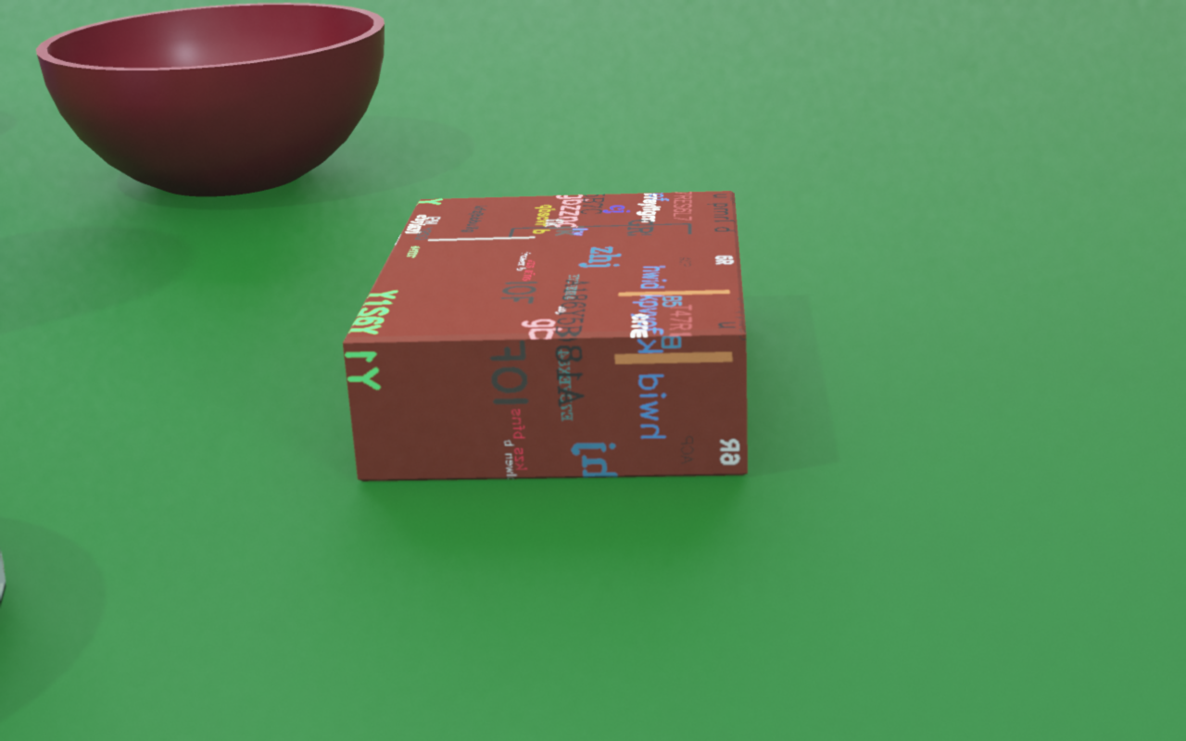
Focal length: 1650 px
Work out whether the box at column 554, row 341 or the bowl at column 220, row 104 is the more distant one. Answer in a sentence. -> The more distant is the bowl.
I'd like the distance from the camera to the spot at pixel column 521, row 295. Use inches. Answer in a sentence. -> I'd say 12.1 inches.
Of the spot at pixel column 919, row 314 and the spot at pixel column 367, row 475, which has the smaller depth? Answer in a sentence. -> It's the spot at pixel column 367, row 475.
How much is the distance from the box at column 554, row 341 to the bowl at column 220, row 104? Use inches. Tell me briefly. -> Straight line: 7.7 inches.
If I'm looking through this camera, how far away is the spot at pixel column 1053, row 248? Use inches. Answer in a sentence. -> The depth is 16.0 inches.
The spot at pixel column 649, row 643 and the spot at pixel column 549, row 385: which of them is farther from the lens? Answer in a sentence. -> The spot at pixel column 549, row 385 is the more distant one.
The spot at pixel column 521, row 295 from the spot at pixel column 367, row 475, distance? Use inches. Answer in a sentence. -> It's about 1.7 inches.
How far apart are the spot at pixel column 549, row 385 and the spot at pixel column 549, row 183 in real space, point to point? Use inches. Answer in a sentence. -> It comes to 7.8 inches.
